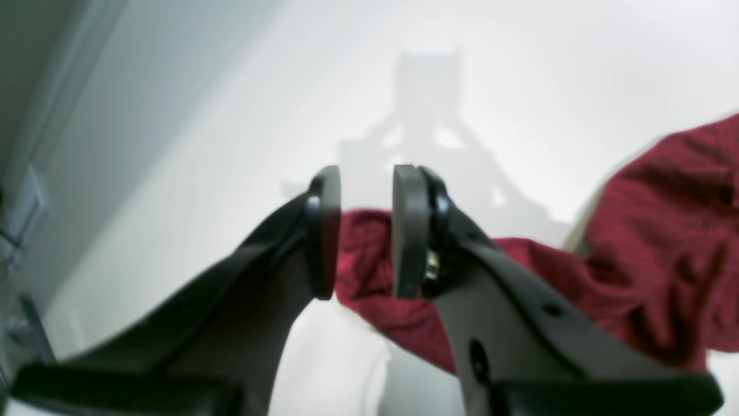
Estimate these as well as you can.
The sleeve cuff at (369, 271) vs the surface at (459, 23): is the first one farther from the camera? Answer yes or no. Yes.
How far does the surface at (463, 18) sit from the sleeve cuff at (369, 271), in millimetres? 159 mm.
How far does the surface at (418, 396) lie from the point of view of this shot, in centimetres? 20.1 cm.
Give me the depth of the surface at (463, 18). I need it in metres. 0.169 m.
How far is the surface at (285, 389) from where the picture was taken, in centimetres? 26.1 cm.
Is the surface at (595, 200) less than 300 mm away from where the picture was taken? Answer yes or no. Yes.
